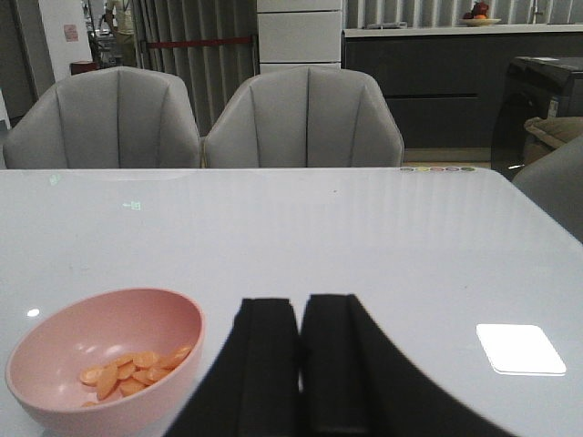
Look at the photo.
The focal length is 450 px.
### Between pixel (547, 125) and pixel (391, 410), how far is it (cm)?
Roughly 172 cm in a straight line.

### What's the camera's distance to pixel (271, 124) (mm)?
Its depth is about 1146 mm.

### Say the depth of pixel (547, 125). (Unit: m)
It's roughly 1.53 m from the lens.

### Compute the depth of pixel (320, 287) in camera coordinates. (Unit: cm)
It's roughly 49 cm from the lens.

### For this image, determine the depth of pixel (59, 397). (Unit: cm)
The camera is 33 cm from pixel (59, 397).

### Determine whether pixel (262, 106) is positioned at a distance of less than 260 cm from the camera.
yes

